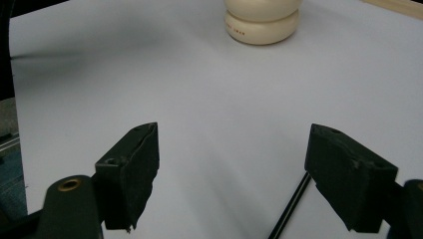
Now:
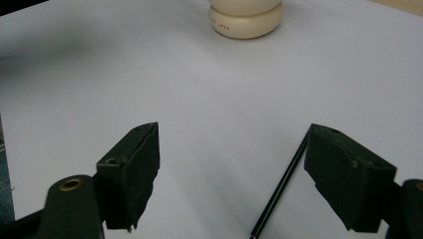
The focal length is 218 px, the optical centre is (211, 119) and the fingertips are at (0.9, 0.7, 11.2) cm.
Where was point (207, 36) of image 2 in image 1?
[220, 41]
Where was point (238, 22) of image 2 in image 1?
[254, 28]
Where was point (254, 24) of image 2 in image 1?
[270, 30]
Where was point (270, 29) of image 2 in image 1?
[286, 36]
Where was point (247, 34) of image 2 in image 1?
[262, 40]
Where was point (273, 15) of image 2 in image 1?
[289, 22]
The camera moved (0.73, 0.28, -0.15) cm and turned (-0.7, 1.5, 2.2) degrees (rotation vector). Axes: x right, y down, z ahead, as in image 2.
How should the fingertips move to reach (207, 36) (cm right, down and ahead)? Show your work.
Same point in image 1: (220, 41)
Lens distortion: small
Without the rotation = (220, 41) rotated by (0.7, -1.5, -2.2) degrees = (211, 38)
Disparity in x = 211 - 207 = 4 px, too small to triangulate
Depth by eye ≈ 31.0 cm
Right of the camera = (x - centre x) × depth / focal length = (207 - 211) × 31.0 / 218 = -0.6 cm
Down from the camera = (y - centre y) × depth / focal length = (36 - 119) × 31.0 / 218 = -11.8 cm
Offset = (right, down, depth) - fingertips = (-0.6, -11.8, 31.0) - (0.9, 0.7, 11.2) = (-1.5, -12.5, 19.8) cm
Between the fingers? no
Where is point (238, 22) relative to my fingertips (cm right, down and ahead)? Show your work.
Same point in image 1: (254, 28)
Lens distortion: small
Without the rotation = (254, 28) rotated by (0.7, -1.5, -2.2) degrees = (245, 24)
Disparity in x = 245 - 238 = 7 px, too small to triangulate
Depth by eye ≈ 27.0 cm
Right of the camera ≈ 3.5 cm
Down from the camera ≈ -12.1 cm
Offset = (right, down, depth) - fingertips = (3.5, -12.1, 27.0) - (0.9, 0.7, 11.2) = (2.6, -12.8, 15.8) cm
Between the fingers? no
